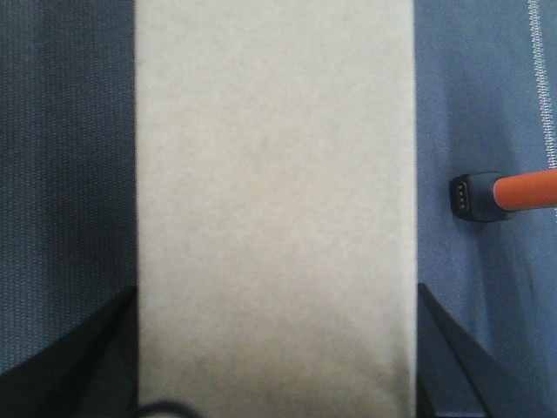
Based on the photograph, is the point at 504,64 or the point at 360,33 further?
the point at 504,64

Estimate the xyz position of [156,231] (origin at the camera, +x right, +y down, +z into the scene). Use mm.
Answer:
(-19, 7, 74)

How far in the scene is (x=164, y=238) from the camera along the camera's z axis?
74 mm

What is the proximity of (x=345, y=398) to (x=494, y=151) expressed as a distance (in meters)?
0.362

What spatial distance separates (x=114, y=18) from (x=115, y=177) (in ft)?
0.256

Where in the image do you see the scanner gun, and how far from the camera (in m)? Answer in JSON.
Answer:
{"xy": [503, 193], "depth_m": 0.297}

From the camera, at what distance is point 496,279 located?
324mm

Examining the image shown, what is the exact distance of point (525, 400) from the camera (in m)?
0.063

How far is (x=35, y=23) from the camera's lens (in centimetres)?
21.7

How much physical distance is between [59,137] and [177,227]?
174mm

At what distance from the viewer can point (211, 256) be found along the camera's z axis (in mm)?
73

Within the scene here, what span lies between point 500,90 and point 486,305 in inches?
8.84

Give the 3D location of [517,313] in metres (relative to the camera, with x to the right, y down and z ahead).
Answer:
(0.185, 0.090, 0.323)

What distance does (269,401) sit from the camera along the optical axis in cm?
7.0

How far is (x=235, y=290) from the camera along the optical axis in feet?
0.237

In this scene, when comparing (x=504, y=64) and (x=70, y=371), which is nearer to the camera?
(x=70, y=371)

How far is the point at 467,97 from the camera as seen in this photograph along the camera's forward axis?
1.158ft

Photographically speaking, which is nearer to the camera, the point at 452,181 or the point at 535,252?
the point at 452,181
